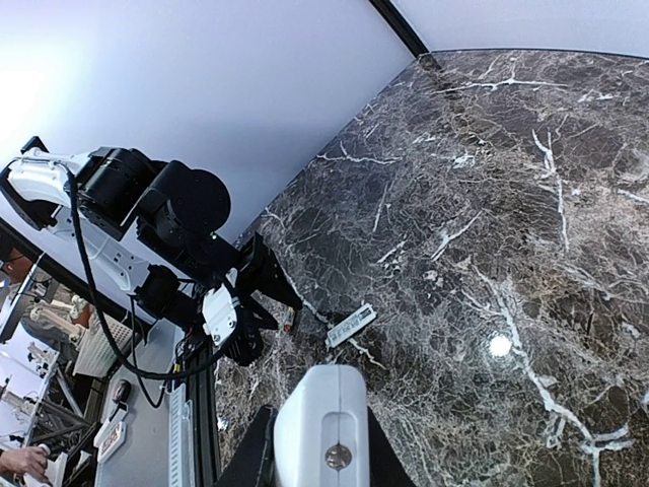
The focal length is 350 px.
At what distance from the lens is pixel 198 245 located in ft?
1.092

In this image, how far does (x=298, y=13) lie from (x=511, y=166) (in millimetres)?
584

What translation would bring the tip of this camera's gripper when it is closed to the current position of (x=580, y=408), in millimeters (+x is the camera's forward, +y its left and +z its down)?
(64, -167, 51)

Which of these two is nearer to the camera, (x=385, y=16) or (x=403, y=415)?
(x=403, y=415)

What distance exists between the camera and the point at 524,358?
20.7 cm

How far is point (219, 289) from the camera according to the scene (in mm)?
351

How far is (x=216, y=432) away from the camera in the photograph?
0.401 meters

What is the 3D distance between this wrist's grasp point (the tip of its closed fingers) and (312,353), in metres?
0.288

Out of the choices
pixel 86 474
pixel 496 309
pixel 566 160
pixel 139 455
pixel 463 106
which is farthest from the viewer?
pixel 86 474

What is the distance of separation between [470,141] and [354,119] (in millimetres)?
369

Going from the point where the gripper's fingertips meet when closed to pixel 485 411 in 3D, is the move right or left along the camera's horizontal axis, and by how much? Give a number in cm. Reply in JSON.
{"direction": "right", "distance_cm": 11.9}

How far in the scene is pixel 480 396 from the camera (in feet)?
0.707

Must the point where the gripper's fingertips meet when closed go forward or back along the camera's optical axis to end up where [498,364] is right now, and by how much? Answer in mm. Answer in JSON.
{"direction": "forward", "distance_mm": 126}

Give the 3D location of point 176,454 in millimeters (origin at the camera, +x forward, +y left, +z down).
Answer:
(423, 204, 310)

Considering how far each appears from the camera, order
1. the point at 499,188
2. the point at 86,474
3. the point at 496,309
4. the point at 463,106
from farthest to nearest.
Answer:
the point at 86,474 > the point at 463,106 > the point at 499,188 > the point at 496,309

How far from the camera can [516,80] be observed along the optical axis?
39.2 cm

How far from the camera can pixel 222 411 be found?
0.420 meters

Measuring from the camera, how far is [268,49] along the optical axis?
661 millimetres

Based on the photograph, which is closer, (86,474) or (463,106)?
(463,106)

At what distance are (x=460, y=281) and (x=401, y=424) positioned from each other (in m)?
0.134

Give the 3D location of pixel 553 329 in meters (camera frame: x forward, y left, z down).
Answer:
(0.203, -0.170, 0.061)

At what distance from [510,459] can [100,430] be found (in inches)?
33.64

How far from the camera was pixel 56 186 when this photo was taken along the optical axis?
0.304 m

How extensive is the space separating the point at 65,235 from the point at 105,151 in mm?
231

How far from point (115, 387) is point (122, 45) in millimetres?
814

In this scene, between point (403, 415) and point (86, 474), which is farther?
point (86, 474)

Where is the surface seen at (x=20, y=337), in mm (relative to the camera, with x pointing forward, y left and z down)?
(2780, 3235, 1023)
